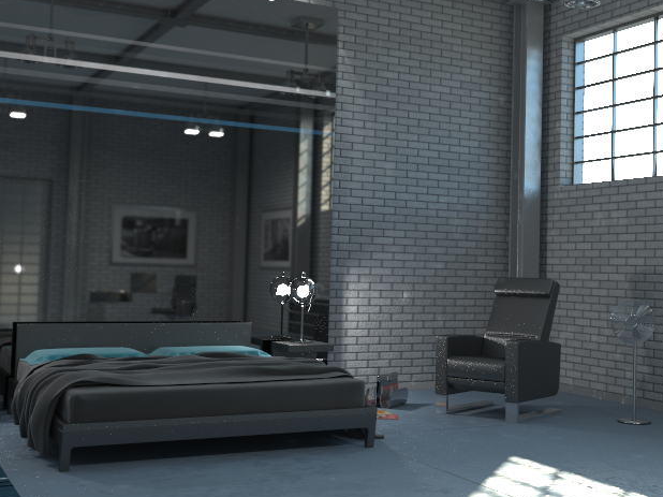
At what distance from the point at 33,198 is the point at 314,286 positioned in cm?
234

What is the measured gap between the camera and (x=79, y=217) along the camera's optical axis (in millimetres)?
7658

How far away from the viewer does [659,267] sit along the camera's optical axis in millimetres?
7971

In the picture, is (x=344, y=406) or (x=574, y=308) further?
(x=574, y=308)

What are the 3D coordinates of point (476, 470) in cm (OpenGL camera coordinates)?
(83, -127, -544)

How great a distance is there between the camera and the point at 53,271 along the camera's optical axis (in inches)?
298

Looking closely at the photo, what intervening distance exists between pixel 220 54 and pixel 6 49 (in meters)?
1.69

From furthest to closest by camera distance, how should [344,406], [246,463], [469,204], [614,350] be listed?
[469,204] → [614,350] → [344,406] → [246,463]

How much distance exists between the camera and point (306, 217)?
8470mm

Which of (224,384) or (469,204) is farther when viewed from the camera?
(469,204)

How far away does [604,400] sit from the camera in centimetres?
849

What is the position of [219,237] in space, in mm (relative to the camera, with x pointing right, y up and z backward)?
(-939, 93, -8133)

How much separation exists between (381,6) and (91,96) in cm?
290

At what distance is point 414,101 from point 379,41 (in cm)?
67

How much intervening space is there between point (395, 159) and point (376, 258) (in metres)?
0.96

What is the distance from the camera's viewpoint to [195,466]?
5.50 metres

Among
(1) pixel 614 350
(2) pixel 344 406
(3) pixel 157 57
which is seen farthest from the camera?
(1) pixel 614 350

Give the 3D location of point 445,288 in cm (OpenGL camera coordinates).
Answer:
(112, -39, -925)

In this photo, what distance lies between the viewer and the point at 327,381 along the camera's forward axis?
6067 mm

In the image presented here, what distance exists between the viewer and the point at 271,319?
27.3 feet

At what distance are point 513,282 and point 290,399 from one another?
9.39 ft

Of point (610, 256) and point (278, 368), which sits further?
point (610, 256)

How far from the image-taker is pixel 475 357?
24.3 ft
